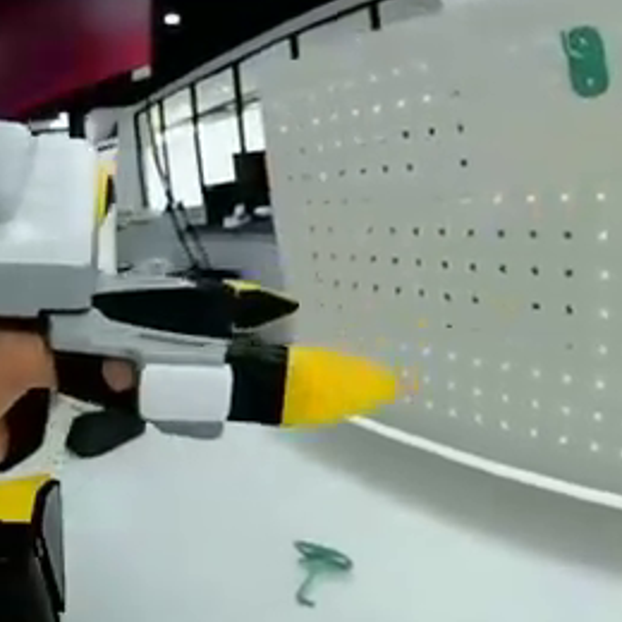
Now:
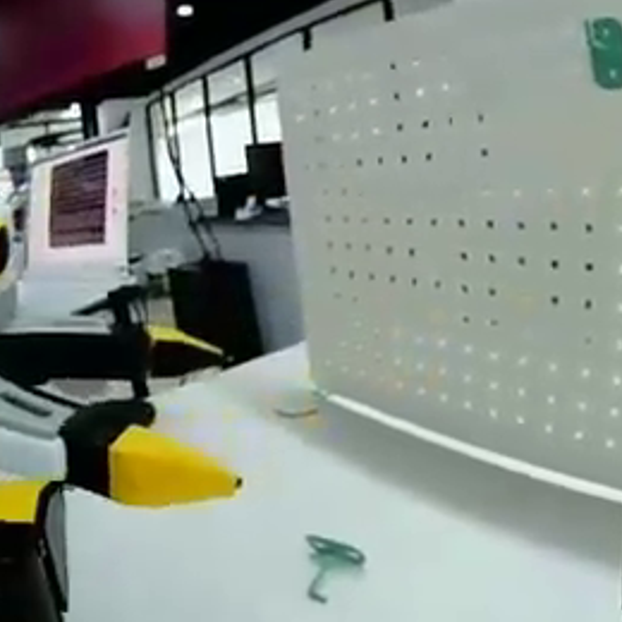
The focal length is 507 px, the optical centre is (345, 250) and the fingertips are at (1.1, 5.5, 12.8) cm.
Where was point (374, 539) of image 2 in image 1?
[362, 544]
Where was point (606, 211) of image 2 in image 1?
[585, 218]
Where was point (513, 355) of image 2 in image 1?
[495, 361]
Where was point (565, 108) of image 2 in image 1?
[544, 116]
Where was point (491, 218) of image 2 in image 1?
[472, 227]
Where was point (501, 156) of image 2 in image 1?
[481, 165]
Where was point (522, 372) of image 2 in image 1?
[505, 377]
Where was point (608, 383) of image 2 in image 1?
[591, 388]
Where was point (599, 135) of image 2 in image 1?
[577, 142]
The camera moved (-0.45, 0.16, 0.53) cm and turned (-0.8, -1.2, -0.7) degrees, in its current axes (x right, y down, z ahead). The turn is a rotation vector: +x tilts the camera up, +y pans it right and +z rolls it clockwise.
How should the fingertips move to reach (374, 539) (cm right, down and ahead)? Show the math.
Same point in image 1: (362, 544)
Lens distortion: too large to triangulate
Depth by eye ≈ 31.9 cm
Right of the camera ≈ 2.1 cm
Down from the camera ≈ 20.7 cm
From the fingertips = (right, down, depth) − fingertips = (2.1, 20.7, 31.9) − (1.1, 5.5, 12.8) = (1.0, 15.2, 19.1) cm
Is that point where the fingertips would close? no
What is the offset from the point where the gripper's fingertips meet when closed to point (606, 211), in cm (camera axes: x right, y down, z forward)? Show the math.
Same point in image 1: (585, 218)
Lens distortion: too large to triangulate
Depth by eye ≈ 29.2 cm
Right of the camera ≈ 16.6 cm
Down from the camera ≈ -2.4 cm
From the fingertips = (right, down, depth) − fingertips = (16.6, -2.4, 29.2) − (1.1, 5.5, 12.8) = (15.5, -7.9, 16.4) cm
Is that point where the fingertips would close? no
